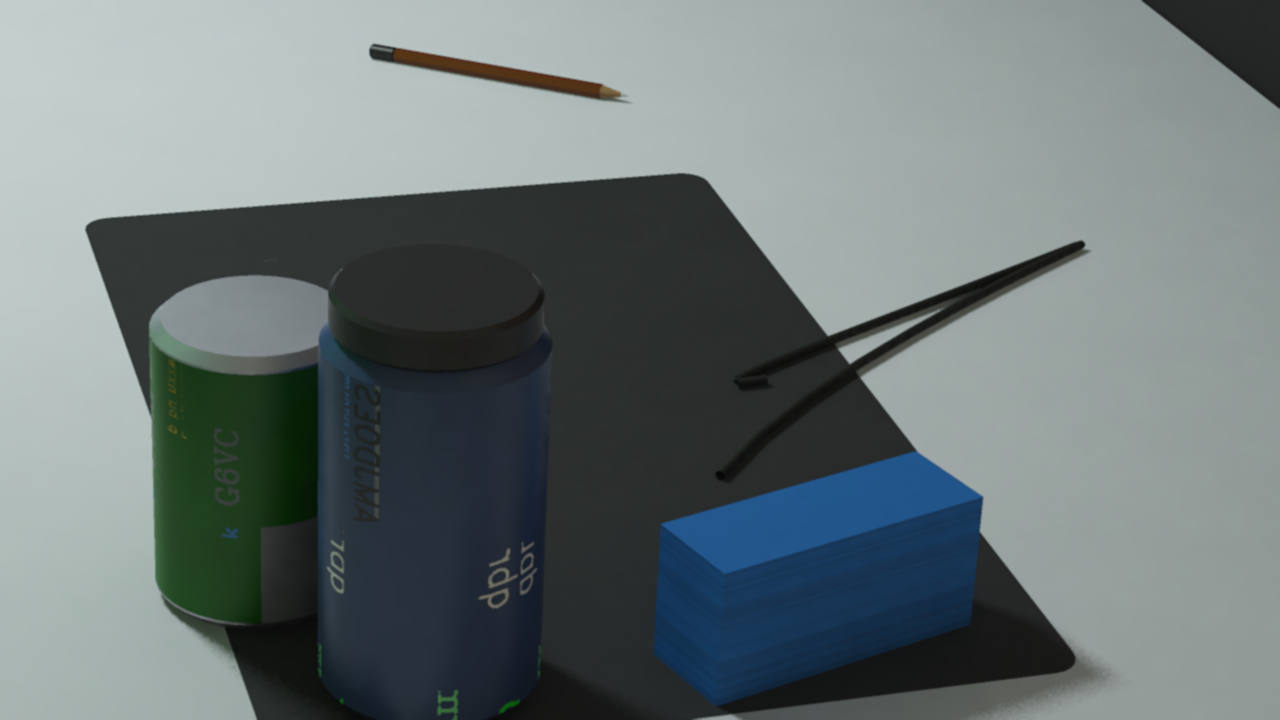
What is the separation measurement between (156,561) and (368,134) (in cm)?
44.7

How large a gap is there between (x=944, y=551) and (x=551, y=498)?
0.174 m

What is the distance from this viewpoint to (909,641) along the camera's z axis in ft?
3.894

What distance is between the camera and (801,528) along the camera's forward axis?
3.776 ft

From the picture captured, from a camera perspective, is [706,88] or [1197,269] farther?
[706,88]

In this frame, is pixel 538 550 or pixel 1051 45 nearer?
pixel 538 550

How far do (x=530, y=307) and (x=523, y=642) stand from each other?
0.124 metres

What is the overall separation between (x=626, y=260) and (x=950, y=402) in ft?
0.612

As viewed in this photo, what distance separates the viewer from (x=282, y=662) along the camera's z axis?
1157 mm

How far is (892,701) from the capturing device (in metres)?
1.153

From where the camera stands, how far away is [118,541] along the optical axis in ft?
4.032

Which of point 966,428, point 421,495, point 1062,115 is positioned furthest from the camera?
point 1062,115

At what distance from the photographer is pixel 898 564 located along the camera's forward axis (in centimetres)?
116.7

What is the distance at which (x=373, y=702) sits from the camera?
1.114 m

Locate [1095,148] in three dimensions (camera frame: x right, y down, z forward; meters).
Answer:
(0.226, -0.105, 1.618)

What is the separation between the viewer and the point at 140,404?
132.9cm

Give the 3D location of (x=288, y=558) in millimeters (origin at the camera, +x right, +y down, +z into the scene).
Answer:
(-125, 71, 1162)
